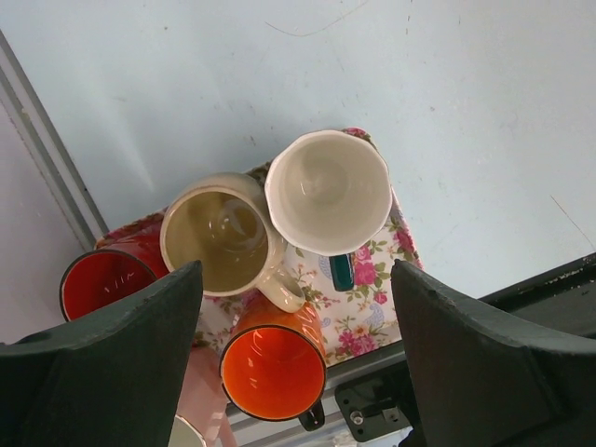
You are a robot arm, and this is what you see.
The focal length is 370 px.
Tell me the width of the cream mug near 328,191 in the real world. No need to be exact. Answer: 81 mm.
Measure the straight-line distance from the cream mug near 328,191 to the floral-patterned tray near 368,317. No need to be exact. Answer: 139 mm.
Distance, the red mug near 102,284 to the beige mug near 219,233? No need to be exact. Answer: 113 mm.
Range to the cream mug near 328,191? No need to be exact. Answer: 335 mm.
